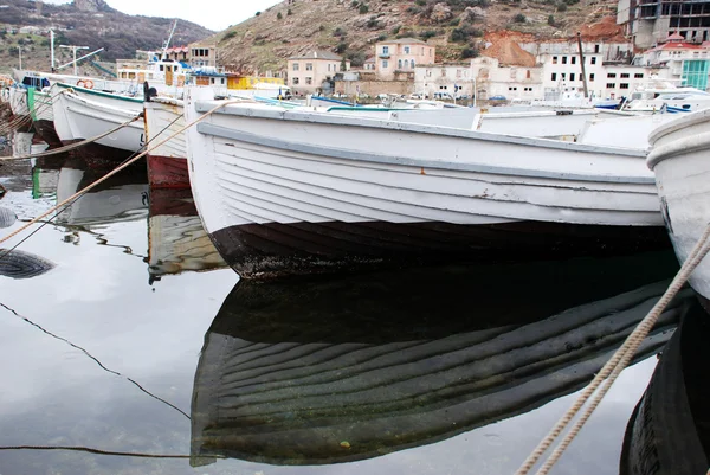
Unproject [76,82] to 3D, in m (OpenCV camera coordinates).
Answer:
(-9.71, -5.40, 23.62)

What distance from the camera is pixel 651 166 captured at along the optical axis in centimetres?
557

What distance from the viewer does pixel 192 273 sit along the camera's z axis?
758 centimetres

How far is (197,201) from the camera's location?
690cm

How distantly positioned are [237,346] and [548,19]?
80.7 metres

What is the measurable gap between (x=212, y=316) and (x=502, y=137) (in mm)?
3122

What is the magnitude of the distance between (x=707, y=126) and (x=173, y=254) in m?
5.98

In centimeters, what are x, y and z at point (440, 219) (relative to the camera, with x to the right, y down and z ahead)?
(83, -17, 659)

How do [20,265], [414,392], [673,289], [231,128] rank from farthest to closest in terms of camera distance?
[20,265]
[231,128]
[414,392]
[673,289]

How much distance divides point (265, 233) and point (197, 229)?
11.4ft

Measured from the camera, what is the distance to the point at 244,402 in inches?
178

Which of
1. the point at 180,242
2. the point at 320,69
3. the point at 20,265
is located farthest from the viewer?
the point at 320,69

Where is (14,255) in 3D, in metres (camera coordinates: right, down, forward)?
(-3.94, 0.21, 7.84)

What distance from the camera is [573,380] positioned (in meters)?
4.82

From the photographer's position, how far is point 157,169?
41.9ft

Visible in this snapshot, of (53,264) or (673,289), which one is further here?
(53,264)

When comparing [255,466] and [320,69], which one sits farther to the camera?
[320,69]

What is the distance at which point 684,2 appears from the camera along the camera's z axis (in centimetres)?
6438

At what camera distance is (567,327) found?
5.87m

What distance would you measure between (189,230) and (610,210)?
564 centimetres

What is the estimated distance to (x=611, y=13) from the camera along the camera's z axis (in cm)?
7844

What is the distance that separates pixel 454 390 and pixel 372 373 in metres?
0.64

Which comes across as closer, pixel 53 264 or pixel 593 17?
pixel 53 264
